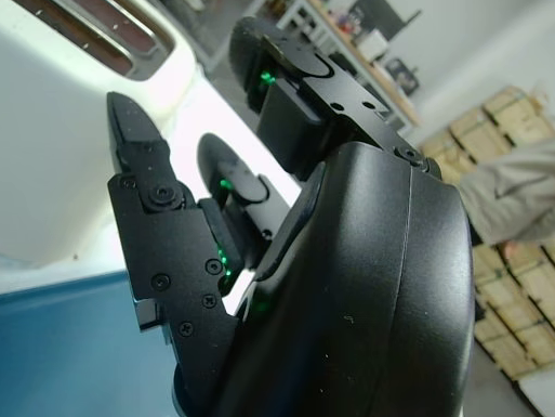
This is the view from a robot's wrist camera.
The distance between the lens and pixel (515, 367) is 3.105 m.
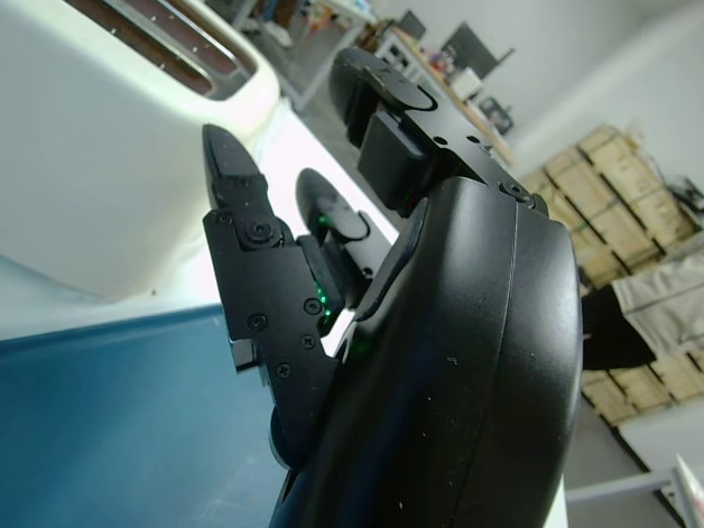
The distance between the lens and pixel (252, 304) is 0.073 m.
